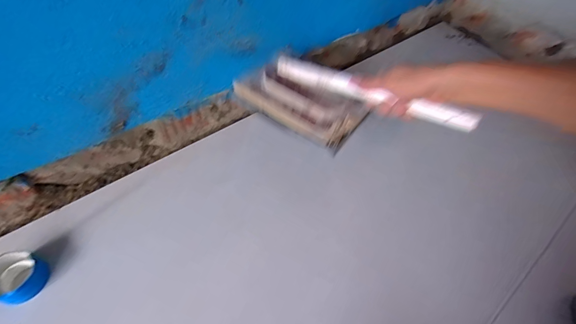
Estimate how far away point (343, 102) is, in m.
0.453
